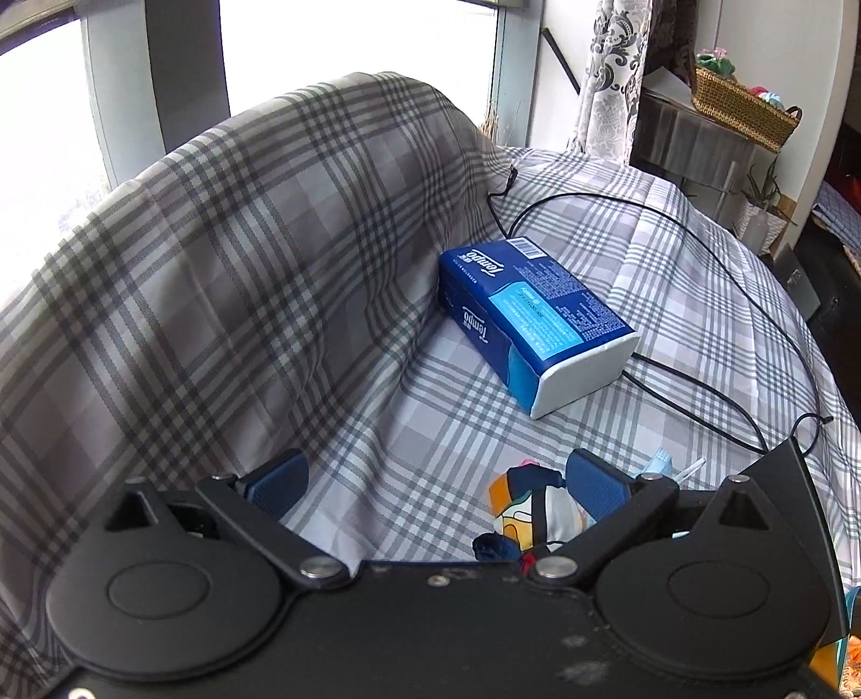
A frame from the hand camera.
Query: Compared with panning right, does panning the camera left carry less or more chance of the grey plaid cloth @ (243, 304) blocking the middle of the view?
Result: more
Query: Which half of the photo should I crop off to keep the part of the grey plaid cloth @ (243, 304), left or right?
Result: right
